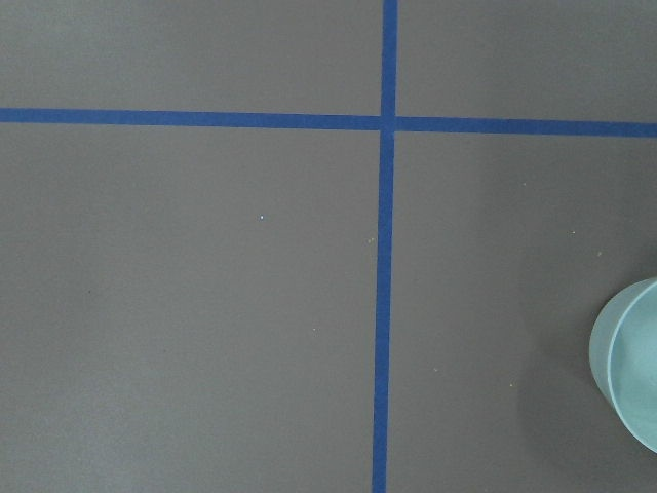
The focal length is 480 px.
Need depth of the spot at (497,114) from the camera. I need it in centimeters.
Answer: 33.1 centimeters
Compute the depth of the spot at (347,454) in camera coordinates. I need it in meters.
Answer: 0.343 meters
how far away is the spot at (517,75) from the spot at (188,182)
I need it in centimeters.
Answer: 24.2 centimeters
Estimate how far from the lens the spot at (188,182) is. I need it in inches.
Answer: 13.3 inches
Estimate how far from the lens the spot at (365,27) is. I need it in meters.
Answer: 0.330 meters
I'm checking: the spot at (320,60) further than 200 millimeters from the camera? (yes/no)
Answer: yes
